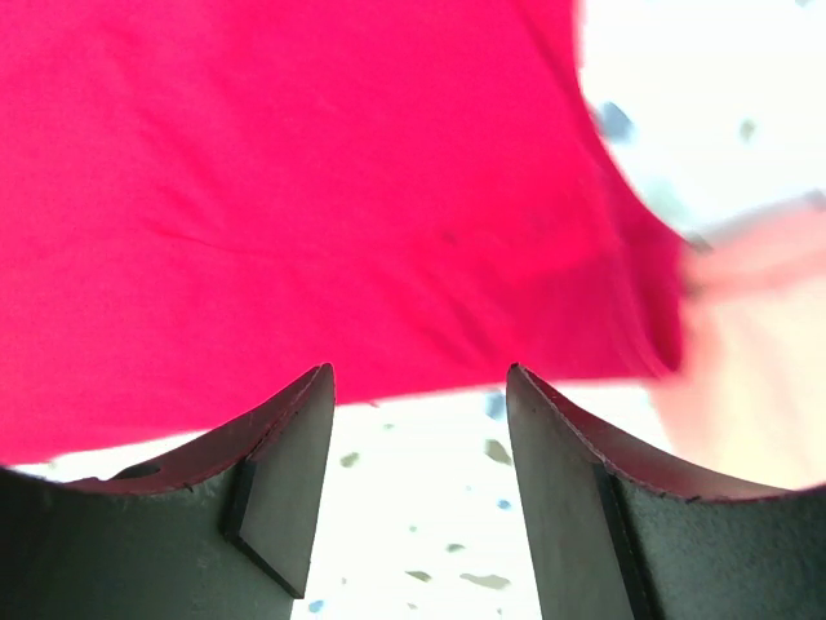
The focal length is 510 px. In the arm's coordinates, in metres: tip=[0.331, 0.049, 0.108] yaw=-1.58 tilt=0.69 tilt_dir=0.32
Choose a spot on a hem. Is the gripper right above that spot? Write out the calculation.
Hem: at (398, 386)
Where the gripper would land: (471, 314)
Offset right in the image ~ -0.038 m
Offset up in the image ~ -0.041 m
Image right, in the arm's axes = (cos(yaw), sin(yaw)) = (cos(-1.58), sin(-1.58)) = (-0.009, -1.000)
Image up, in the arm's axes = (-sin(yaw), cos(yaw)) = (1.000, -0.009)
Move = offset right * image right + offset up * image up = -0.038 * (-0.009, -1.000) + (-0.041) * (1.000, -0.009) = (-0.041, 0.038) m
New position = tip + move = (0.331, 0.049) + (-0.041, 0.038) = (0.290, 0.087) m
Length of the move = sqrt((-0.041)**2 + 0.038**2) = 0.056 m
Lined up (within 0.02 m)? 0.056 >= 0.02, so no
